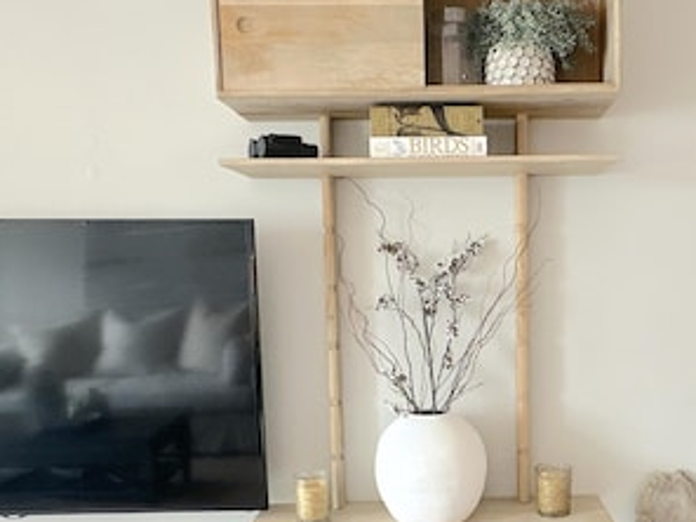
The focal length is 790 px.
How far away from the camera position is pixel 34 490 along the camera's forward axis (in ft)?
6.77

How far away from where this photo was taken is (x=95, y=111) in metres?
2.23

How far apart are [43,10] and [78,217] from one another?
1.69 ft

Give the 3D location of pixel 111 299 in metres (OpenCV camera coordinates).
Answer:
(-0.56, 0.10, 2.04)

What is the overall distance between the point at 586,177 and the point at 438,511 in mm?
948

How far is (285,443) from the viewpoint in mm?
2142

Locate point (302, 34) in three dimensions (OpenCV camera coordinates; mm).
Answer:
(-86, -488, 1865)

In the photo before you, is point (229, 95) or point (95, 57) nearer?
point (229, 95)

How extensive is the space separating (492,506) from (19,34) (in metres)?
1.69

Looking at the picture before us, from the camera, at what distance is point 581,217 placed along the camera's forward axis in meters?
2.06

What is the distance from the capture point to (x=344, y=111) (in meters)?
2.07

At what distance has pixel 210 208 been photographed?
218 cm

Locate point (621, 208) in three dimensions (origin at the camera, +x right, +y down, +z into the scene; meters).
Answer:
(0.73, -0.14, 2.05)

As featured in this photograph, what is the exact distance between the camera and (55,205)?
2.23 meters

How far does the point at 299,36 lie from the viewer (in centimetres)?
187

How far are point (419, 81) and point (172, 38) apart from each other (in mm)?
720

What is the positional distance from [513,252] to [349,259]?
0.43 m

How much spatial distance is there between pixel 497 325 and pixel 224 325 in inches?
27.3

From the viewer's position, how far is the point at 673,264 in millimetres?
2024
